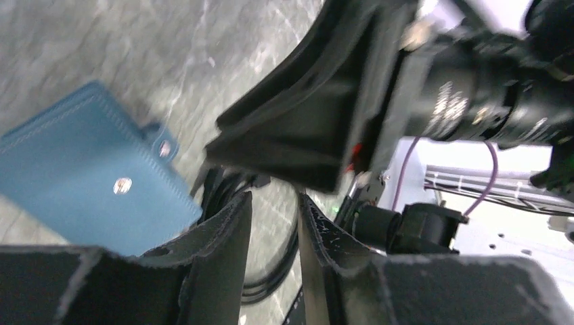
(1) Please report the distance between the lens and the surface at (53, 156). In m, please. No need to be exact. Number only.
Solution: 0.16
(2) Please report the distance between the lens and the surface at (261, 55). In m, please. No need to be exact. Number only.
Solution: 0.29
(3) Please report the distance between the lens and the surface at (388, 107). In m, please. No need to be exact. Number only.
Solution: 0.13
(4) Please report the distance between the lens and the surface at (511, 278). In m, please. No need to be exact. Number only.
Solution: 0.03
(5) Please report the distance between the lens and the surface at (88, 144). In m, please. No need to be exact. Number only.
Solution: 0.16
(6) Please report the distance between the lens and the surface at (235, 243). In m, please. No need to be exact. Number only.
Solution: 0.10
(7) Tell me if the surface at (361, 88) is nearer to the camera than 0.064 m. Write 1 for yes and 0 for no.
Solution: 0
